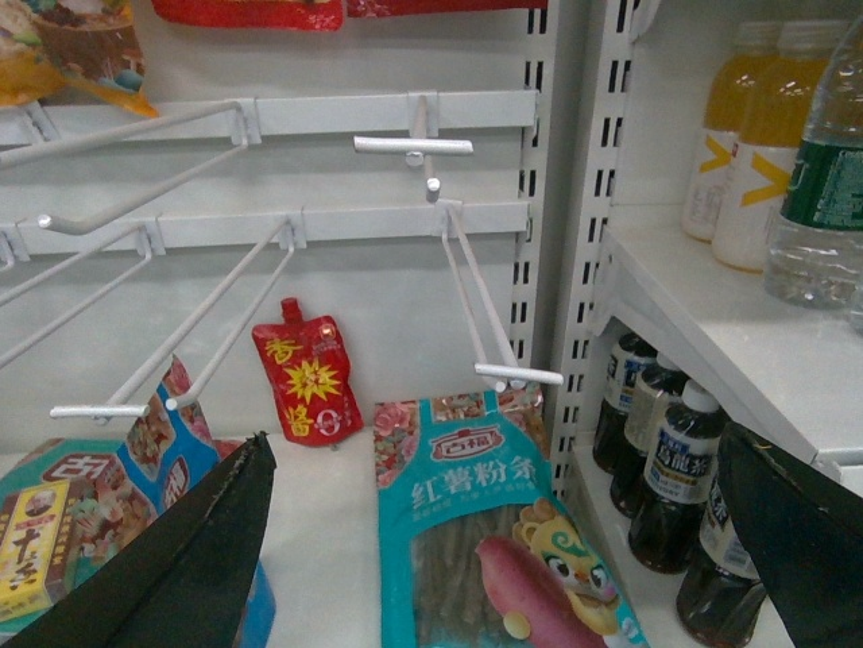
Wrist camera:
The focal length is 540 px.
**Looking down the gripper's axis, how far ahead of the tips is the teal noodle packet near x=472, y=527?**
25.2 cm.

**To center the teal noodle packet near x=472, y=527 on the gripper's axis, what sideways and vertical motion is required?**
1.9 cm right, 31.4 cm down.

